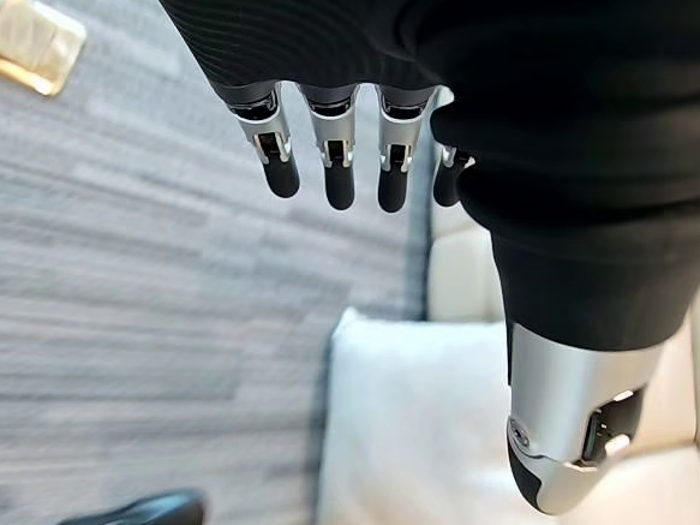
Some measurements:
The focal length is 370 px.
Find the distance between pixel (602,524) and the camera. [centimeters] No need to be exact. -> roughly 47cm
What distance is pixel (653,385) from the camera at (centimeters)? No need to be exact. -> roughly 60cm
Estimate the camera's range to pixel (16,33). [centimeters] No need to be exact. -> roughly 51cm
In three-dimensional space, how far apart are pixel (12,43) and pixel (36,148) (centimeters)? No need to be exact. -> roughly 14cm
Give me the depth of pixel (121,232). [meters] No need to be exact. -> roughly 0.55m
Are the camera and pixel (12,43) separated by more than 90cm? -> no
